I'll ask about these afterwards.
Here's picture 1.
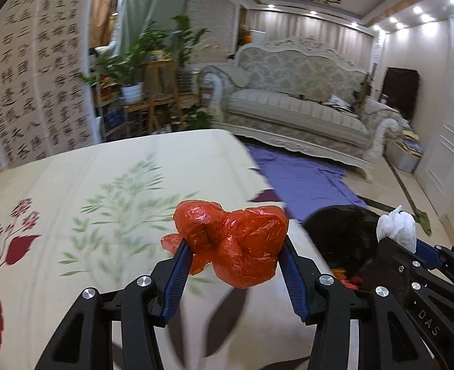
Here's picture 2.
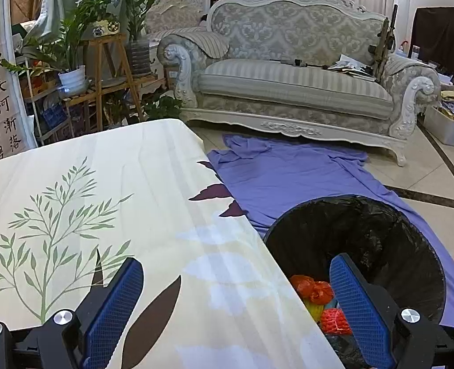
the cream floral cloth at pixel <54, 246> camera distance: 239 mm
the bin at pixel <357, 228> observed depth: 409 mm
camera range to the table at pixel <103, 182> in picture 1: 280 mm
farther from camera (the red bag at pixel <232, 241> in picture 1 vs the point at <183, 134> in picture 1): The point at <183, 134> in picture 1
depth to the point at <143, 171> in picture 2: 350 mm
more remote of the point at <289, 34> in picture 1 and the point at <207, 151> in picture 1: The point at <289, 34> in picture 1
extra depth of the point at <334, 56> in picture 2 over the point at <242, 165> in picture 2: 328 mm
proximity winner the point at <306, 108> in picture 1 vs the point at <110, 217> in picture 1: The point at <110, 217> in picture 1
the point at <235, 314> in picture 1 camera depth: 145 mm
